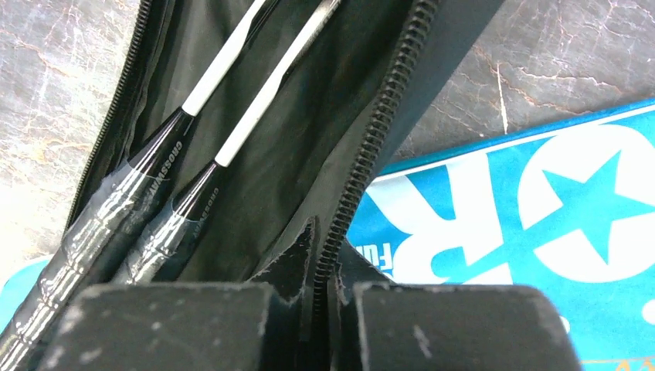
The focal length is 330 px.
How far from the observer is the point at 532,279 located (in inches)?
8.98

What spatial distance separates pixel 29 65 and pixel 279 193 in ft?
0.748

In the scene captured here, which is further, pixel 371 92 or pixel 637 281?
pixel 637 281

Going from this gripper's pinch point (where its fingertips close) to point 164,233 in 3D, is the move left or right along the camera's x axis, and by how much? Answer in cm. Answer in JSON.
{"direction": "left", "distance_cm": 6.8}

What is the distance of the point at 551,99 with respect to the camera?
9.01 inches

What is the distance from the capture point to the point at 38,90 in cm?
25.7

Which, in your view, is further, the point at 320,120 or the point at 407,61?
the point at 320,120

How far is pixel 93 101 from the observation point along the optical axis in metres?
0.255

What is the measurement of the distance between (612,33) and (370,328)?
0.288 m

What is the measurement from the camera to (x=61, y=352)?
3.1cm

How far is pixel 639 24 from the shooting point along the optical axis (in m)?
0.218

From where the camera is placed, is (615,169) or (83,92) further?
(83,92)

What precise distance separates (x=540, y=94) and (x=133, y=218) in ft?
0.847

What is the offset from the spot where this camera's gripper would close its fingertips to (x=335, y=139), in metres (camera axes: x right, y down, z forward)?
(0.007, -0.045, 0.052)

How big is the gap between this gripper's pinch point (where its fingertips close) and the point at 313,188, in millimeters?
56

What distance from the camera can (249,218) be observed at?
20.3 cm

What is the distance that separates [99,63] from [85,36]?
0.071 feet

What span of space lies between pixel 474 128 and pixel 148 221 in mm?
212

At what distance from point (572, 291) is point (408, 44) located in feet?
0.735

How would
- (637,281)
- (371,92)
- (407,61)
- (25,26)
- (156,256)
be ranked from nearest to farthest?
(407,61) → (156,256) → (371,92) → (637,281) → (25,26)

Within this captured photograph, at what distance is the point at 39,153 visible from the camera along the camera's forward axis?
0.265 metres

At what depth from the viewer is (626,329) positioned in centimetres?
21.9

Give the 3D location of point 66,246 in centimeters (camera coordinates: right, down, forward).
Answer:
(-10.5, 2.4, 13.4)

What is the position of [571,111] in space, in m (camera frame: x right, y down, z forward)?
(0.170, -0.052, 0.229)

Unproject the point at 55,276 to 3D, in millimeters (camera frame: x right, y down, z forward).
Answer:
(-107, 36, 132)

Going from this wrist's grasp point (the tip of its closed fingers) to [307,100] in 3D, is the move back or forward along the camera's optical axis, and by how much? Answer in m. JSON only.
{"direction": "forward", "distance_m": 0.041}

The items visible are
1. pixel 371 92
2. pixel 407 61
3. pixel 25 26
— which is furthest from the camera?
pixel 25 26
